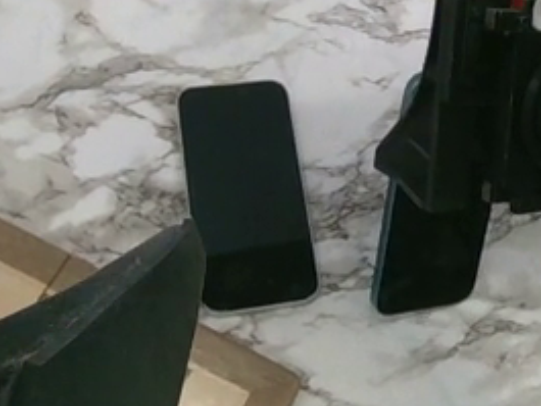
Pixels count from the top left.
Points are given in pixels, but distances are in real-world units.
| the spot at [205, 172] → the spot at [313, 133] length | 7.6 cm |
| the spot at [268, 370] → the spot at [339, 282] length | 7.5 cm |
| the spot at [66, 198] → the spot at [23, 76] length | 8.8 cm |
